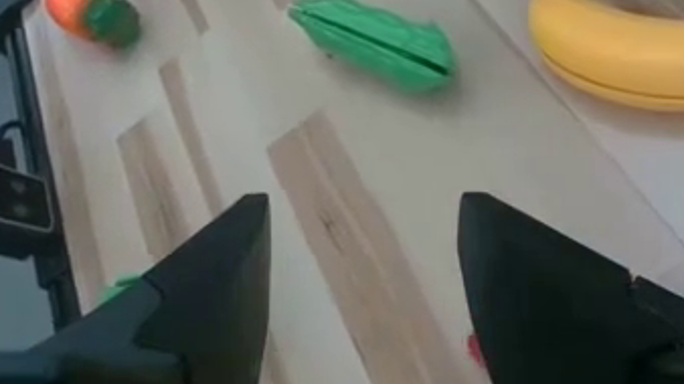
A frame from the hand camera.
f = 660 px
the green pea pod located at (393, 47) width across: 0.031 metres.
